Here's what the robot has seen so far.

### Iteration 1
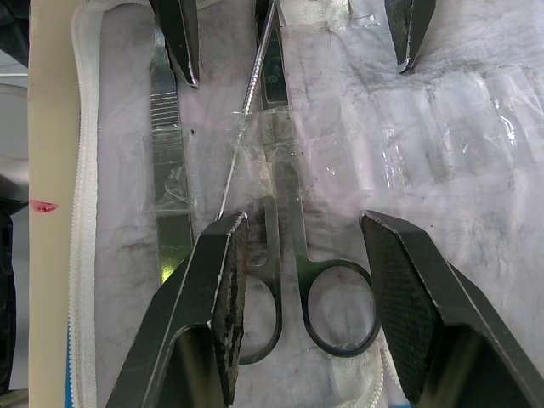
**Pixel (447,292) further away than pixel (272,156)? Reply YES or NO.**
NO

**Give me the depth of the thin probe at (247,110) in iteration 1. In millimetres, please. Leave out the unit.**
115


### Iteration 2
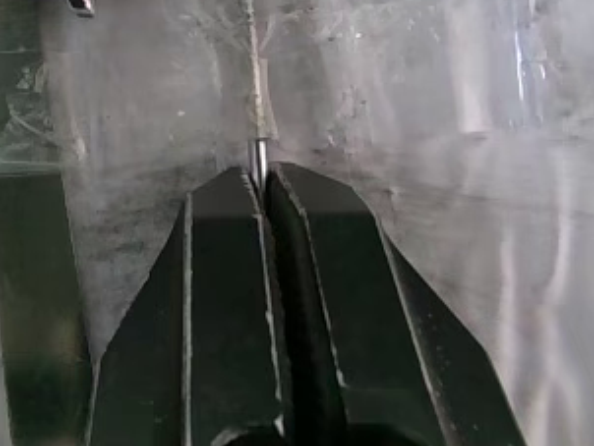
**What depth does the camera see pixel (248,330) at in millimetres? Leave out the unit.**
67

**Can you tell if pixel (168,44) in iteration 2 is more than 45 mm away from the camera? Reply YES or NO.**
YES

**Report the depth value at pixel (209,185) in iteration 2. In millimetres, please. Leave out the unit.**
98


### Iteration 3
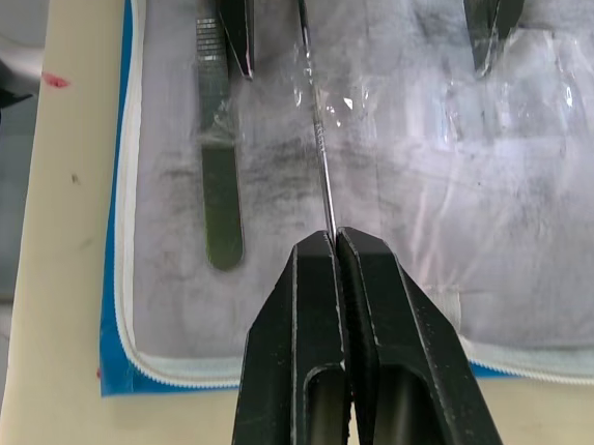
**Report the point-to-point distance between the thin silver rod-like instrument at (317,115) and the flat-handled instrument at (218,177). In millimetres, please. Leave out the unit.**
36

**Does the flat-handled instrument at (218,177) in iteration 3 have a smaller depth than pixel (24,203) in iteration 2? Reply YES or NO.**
NO

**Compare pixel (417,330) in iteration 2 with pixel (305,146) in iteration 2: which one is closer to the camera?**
pixel (417,330) in iteration 2


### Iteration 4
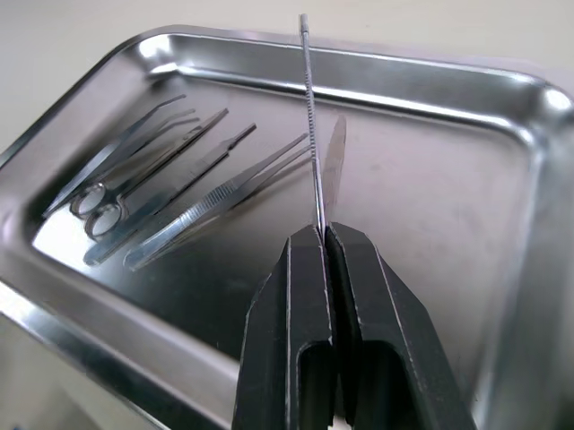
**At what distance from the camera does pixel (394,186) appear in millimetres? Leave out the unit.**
144

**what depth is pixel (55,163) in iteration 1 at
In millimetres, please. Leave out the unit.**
115

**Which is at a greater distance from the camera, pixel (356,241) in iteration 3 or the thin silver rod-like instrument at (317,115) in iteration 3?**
thin silver rod-like instrument at (317,115) in iteration 3

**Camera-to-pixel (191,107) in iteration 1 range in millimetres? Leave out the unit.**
118

